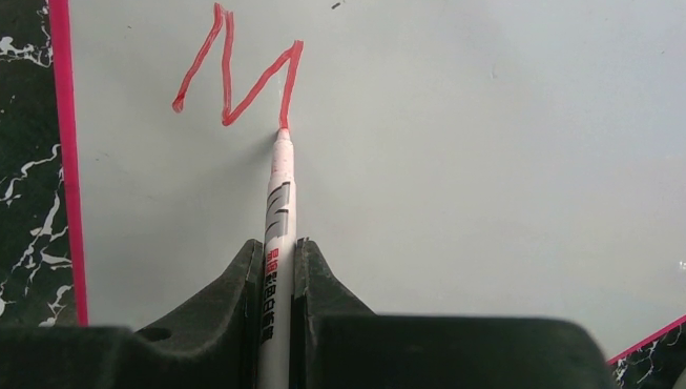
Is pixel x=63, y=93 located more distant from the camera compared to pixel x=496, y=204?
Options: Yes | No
No
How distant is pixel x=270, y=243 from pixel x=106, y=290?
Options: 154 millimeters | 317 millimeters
154 millimeters
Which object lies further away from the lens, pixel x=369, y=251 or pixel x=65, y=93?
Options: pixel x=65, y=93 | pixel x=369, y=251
pixel x=369, y=251
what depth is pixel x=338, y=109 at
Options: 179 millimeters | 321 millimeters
179 millimeters
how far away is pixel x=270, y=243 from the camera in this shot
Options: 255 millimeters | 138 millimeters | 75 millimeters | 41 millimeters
138 millimeters
